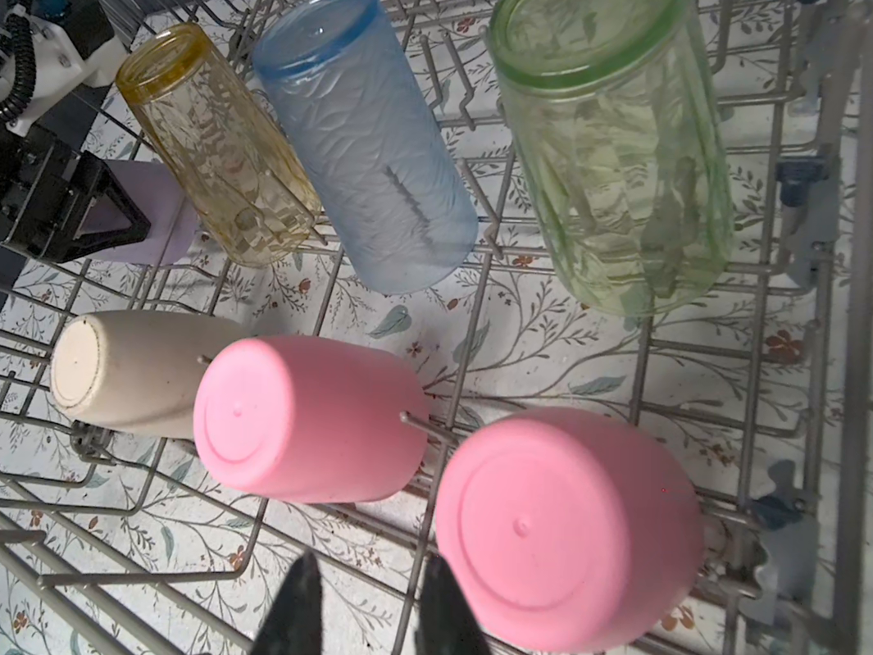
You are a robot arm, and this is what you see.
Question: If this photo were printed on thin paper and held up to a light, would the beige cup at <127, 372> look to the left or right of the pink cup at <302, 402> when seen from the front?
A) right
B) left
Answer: B

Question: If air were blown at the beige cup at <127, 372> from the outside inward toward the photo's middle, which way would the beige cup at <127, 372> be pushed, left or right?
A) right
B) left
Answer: A

